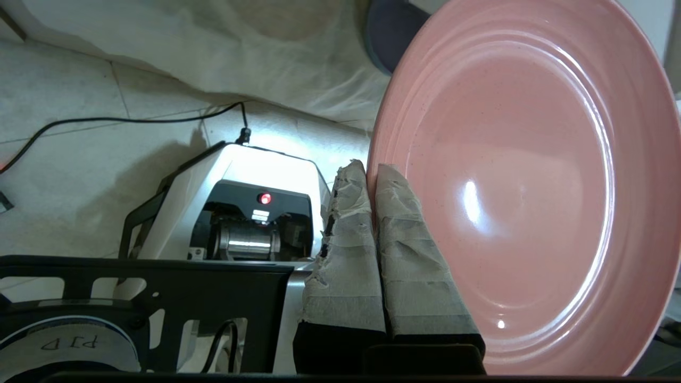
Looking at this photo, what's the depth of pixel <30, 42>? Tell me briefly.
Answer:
79.9 cm from the camera.
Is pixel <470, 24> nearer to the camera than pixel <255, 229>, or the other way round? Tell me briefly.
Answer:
Pixel <470, 24>, I think.
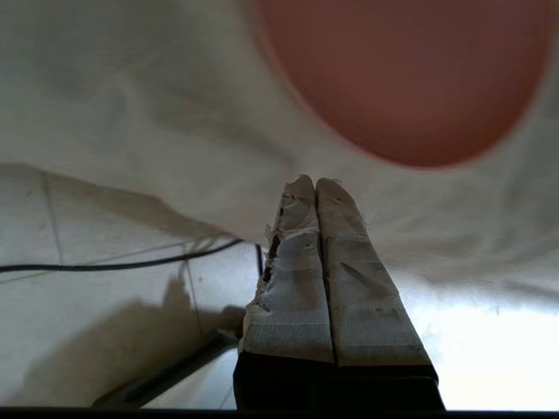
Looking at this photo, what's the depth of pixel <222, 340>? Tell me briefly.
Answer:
44.7 cm from the camera.
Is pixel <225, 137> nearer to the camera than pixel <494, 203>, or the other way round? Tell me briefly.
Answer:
Pixel <225, 137>, I think.
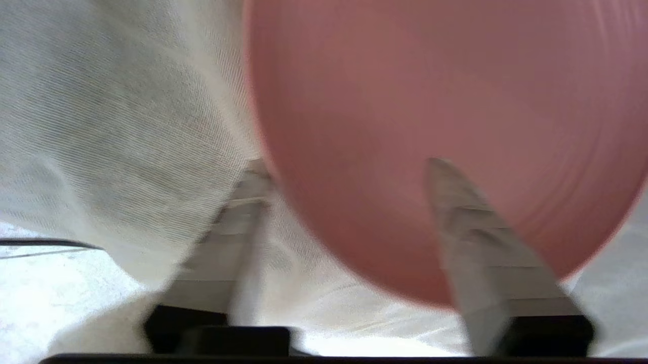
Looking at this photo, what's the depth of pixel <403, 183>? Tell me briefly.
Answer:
15.0 cm from the camera.
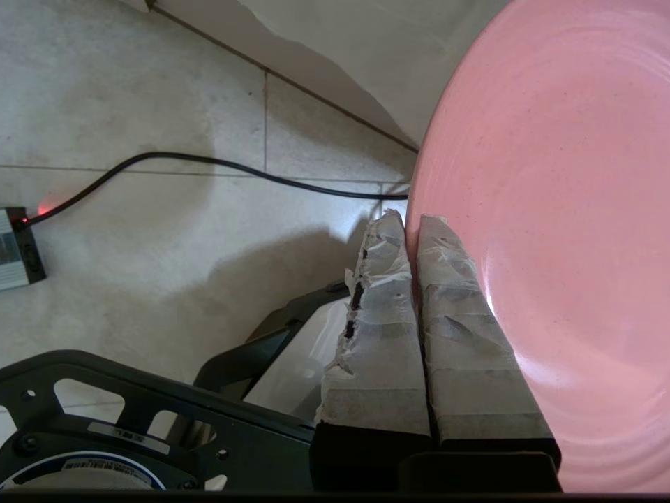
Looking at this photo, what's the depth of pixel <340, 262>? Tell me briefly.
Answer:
73.2 cm from the camera.
